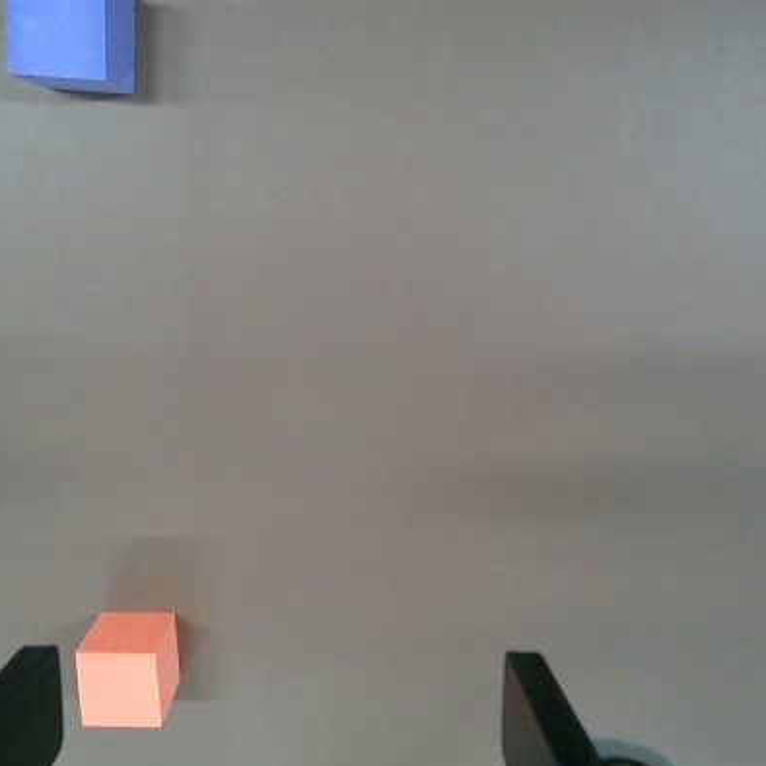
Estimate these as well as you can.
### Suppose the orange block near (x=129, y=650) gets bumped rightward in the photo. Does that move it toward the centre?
Yes

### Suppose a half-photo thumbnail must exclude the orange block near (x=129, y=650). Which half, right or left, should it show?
Right

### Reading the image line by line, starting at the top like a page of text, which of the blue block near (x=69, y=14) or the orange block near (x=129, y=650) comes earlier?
The blue block

